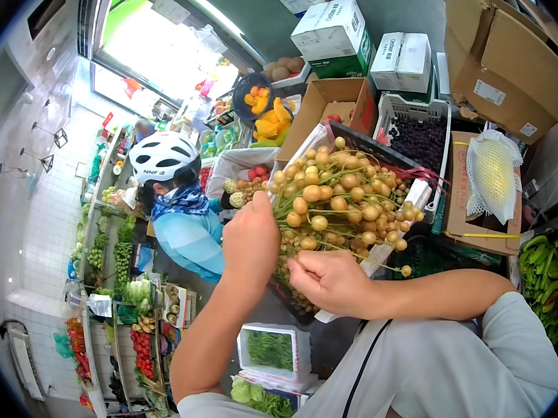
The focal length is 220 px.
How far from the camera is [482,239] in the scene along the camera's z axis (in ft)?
1.70

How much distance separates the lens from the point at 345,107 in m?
1.07

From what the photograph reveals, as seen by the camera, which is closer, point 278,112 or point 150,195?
point 150,195

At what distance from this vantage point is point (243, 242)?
277mm

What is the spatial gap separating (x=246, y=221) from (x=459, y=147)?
0.96m

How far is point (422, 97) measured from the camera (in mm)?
758

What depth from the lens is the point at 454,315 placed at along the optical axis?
0.721 feet

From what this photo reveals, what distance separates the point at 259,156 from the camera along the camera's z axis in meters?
1.15

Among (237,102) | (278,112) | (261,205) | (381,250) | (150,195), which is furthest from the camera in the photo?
(237,102)

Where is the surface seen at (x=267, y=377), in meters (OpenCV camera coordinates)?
(-0.098, 1.295, 1.268)

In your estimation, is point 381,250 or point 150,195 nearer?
point 381,250

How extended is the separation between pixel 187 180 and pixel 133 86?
3.02 m

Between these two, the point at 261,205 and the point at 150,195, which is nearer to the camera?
the point at 261,205

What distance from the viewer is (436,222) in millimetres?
804

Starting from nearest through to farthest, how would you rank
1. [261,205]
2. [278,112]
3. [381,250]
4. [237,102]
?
[261,205] → [381,250] → [278,112] → [237,102]

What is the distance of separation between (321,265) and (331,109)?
1117mm

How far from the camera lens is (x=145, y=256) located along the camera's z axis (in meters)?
3.35

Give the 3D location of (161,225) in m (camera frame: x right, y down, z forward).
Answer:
(-0.403, 0.056, 0.652)

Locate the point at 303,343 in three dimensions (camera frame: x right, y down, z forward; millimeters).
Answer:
(169, 991, 1343)

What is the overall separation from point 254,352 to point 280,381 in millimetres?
404

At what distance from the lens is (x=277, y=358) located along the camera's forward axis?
1.44 metres

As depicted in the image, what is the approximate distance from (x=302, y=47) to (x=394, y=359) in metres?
1.16

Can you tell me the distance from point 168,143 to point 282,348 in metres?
1.56
